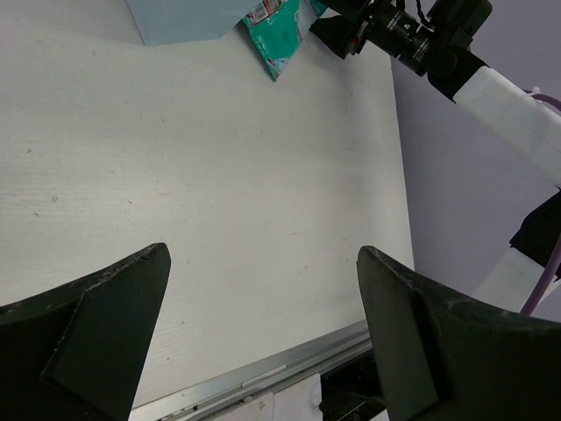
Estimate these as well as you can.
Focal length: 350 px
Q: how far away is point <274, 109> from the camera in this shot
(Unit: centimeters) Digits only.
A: 49.8
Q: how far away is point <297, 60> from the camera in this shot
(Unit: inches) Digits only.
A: 21.4
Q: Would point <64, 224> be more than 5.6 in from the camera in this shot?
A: Yep
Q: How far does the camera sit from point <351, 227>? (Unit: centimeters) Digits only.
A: 59.3
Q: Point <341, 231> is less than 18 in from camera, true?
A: Nope
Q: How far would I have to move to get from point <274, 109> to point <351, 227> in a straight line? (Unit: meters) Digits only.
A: 0.239
